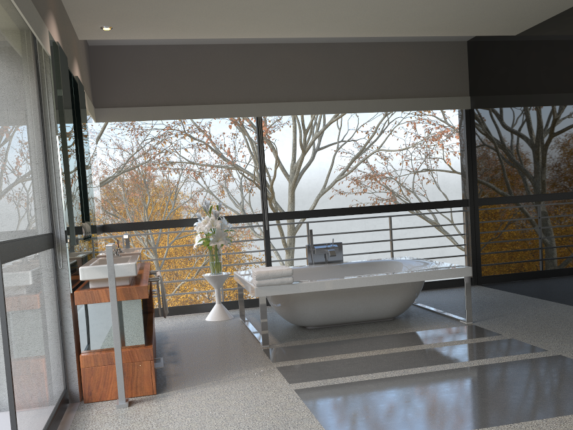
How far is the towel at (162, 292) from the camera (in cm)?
464.6
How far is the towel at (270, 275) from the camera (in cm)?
485.9
